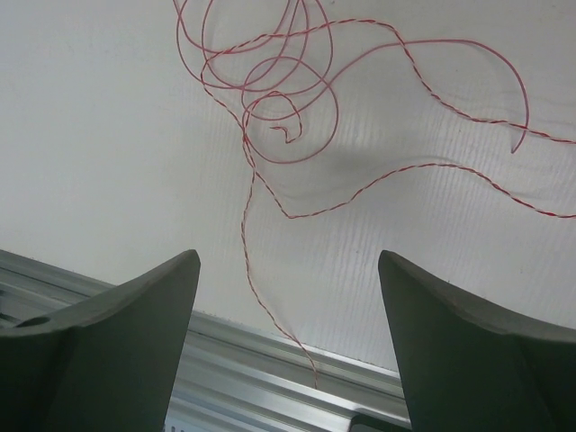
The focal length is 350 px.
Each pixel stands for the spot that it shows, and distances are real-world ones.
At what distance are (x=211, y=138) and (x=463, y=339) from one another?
0.240 meters

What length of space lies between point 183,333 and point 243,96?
187 millimetres

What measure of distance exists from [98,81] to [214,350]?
25.7cm

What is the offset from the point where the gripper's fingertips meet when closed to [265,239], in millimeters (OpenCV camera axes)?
(-17, -2, 135)

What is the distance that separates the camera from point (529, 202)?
22.8 centimetres

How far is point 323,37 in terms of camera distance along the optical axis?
0.778 ft

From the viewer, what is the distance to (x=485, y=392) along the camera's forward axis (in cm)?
7.0

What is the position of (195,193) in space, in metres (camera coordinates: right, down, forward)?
(-0.077, -0.022, 0.291)

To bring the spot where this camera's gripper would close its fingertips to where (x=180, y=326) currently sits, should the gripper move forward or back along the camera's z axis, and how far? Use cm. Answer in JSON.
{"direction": "back", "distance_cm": 2.1}

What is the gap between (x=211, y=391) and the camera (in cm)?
33.9

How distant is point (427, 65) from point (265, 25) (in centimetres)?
11.4

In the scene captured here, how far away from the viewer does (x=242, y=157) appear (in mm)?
273

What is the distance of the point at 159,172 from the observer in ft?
0.968

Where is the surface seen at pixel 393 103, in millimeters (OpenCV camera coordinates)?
(71, -79, 236)

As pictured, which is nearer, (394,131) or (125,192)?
(394,131)

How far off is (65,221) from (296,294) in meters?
0.234

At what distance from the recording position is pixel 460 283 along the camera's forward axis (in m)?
0.253

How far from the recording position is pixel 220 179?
282 mm

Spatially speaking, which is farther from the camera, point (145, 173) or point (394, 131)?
point (145, 173)

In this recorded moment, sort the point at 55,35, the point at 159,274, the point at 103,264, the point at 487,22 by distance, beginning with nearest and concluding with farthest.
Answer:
the point at 159,274 → the point at 487,22 → the point at 55,35 → the point at 103,264

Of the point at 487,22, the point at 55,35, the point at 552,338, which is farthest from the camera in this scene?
the point at 55,35

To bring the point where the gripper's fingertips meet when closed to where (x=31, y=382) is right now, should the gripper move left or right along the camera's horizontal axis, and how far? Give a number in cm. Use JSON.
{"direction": "left", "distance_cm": 4.1}

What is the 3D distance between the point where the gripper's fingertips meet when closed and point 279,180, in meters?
0.130

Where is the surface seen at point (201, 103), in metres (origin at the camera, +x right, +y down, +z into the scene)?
(-0.068, -0.090, 0.271)

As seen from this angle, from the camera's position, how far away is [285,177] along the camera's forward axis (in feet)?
0.878

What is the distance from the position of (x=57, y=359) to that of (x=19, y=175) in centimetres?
35.8

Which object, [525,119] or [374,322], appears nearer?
[525,119]
